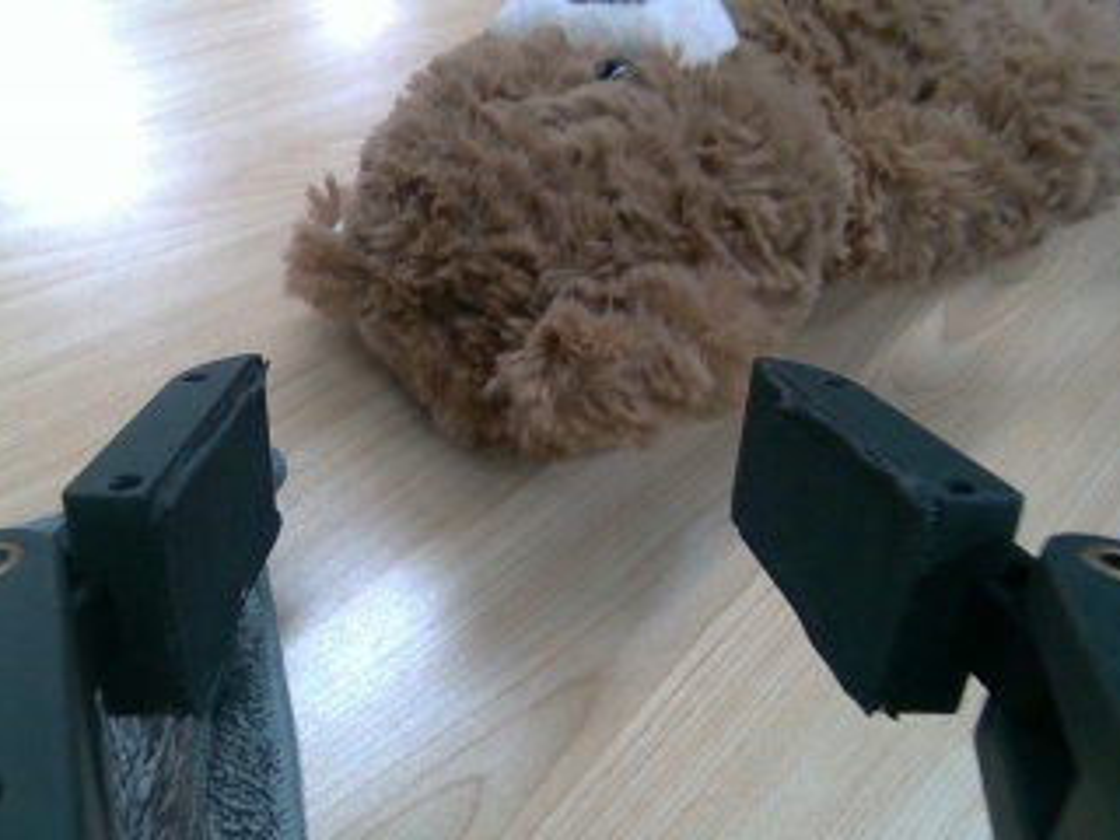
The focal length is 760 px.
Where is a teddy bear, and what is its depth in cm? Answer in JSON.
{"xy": [624, 278], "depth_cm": 16.5}
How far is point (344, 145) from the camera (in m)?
0.335
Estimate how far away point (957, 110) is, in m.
0.212
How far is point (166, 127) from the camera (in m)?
0.328
